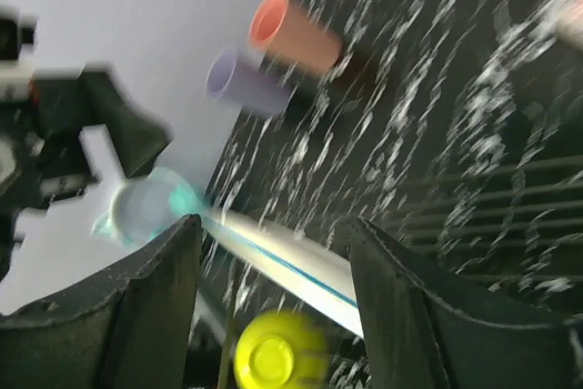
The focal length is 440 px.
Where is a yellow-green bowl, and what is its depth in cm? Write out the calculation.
Position in the image: (280, 366)
Edge pixels: (234, 361), (329, 361)
Span in pixels = 329 − 234 = 95 px
Real span ≈ 10.5 cm
Depth = focal length × real span ÷ span in pixels = 440 × 10.5 ÷ 95 = 48.6 cm
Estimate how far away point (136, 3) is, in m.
0.748
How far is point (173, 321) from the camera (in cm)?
11.2
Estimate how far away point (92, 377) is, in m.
0.065
